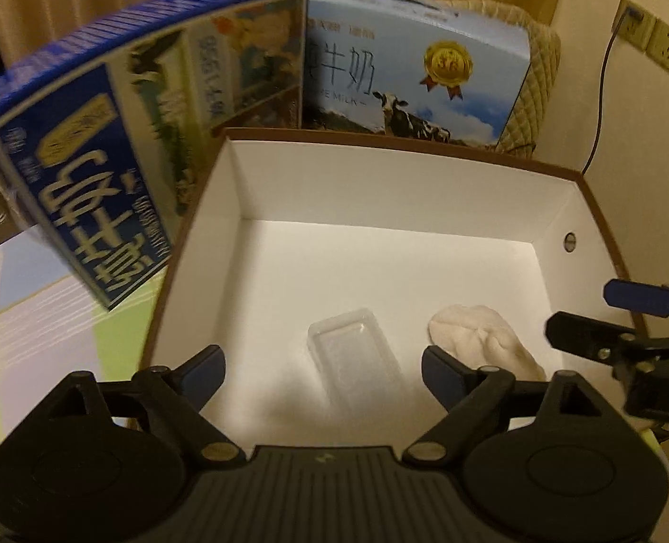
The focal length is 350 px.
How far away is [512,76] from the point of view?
255 mm

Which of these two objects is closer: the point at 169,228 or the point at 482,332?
the point at 482,332

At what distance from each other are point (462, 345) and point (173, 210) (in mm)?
269

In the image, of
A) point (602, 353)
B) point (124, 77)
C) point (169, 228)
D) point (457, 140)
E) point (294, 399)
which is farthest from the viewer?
point (457, 140)

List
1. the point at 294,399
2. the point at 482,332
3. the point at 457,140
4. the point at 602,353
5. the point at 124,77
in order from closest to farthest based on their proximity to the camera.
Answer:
1. the point at 602,353
2. the point at 124,77
3. the point at 482,332
4. the point at 294,399
5. the point at 457,140

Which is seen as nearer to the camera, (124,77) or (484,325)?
(124,77)

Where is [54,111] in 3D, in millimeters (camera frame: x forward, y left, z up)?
(146, 168, 96)

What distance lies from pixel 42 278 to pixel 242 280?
245mm

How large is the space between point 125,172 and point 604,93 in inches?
32.26

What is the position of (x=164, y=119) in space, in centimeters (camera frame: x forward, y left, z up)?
(22.3, 12.5, 11.2)

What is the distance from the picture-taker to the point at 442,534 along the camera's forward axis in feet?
0.13

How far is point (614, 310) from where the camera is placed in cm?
22.9

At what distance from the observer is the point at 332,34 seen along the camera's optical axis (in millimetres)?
297

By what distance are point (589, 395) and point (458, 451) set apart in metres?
0.04

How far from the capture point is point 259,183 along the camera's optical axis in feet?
1.05

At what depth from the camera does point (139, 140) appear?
0.712 ft

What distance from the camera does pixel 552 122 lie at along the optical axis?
65.5 cm

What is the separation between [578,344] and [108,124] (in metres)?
0.30

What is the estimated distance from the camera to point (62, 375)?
9.84 inches

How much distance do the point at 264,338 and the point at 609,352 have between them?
255 mm

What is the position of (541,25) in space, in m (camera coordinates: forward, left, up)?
(0.474, -0.408, 0.473)

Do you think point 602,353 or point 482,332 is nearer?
point 602,353

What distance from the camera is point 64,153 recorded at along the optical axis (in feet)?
0.56
